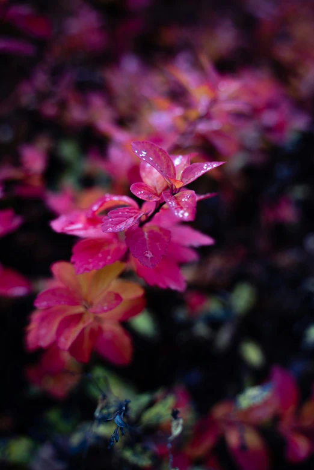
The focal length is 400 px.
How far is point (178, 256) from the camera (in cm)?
21.3
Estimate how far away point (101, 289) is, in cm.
20.7
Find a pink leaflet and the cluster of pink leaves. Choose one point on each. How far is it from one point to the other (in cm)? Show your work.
Pink leaflet: at (96, 254), depth ~ 19.6 cm
Cluster of pink leaves: at (144, 221), depth ~ 20.2 cm
Gap in the image plane ~ 2.8 cm
Depth gap = 20.2 - 19.6 = 0.6 cm
Straight-line distance = sqrt(gap in the image plane**2 + depth gap**2) = sqrt(2.8**2 + 0.6**2) = 2.9 cm
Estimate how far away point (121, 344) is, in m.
0.232
